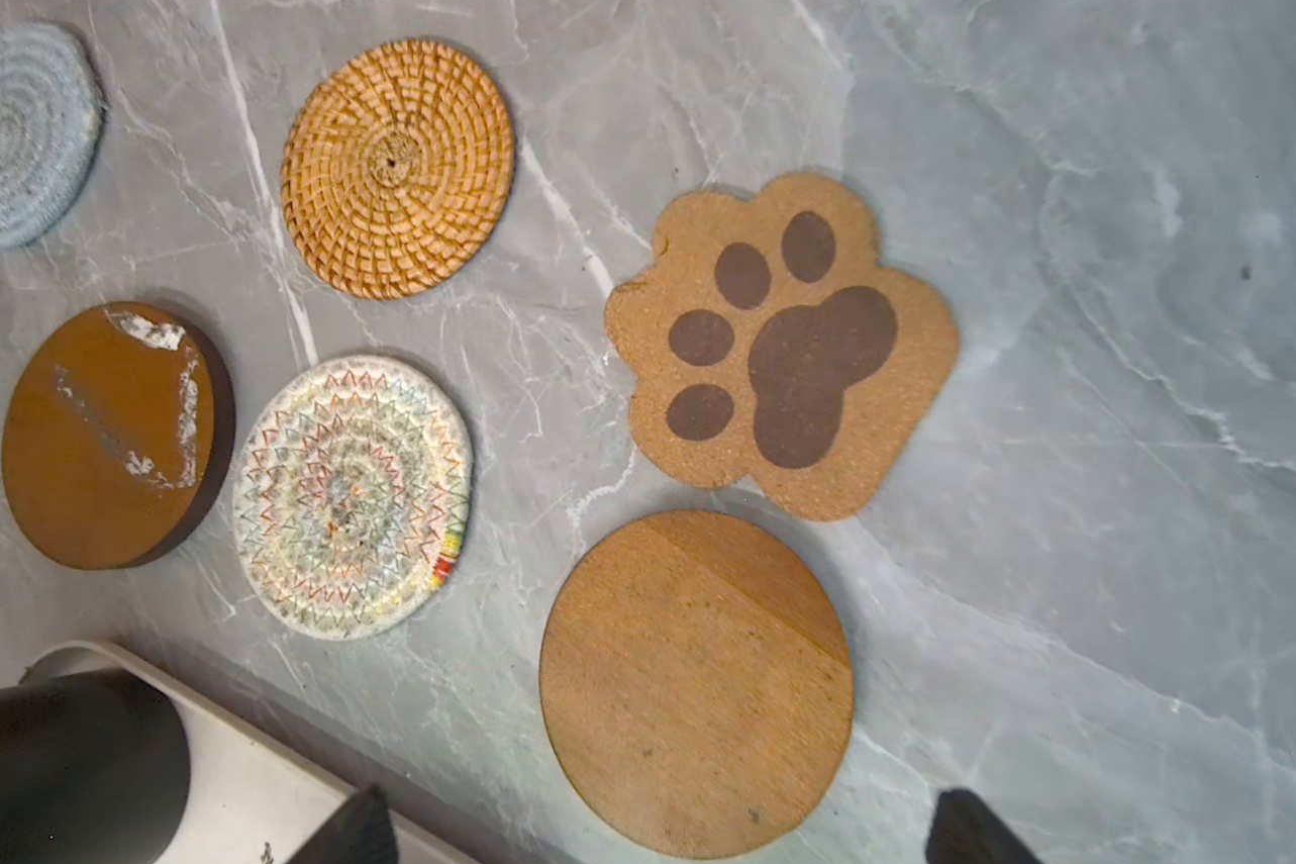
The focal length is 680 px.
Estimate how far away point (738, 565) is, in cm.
23.9
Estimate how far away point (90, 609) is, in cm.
29.7
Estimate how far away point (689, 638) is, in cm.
23.9
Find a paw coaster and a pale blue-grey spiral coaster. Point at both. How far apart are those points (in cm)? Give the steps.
Paw coaster: at (786, 348), depth ≈ 25.3 cm
Pale blue-grey spiral coaster: at (11, 129), depth ≈ 32.9 cm
Difference in the image plane ≈ 37.8 cm
Depth difference = 32.9 - 25.3 = 7.6 cm
Total distance = √(difference in the image plane² + depth difference²) = √(37.8² + 7.6²) = 38.6 cm
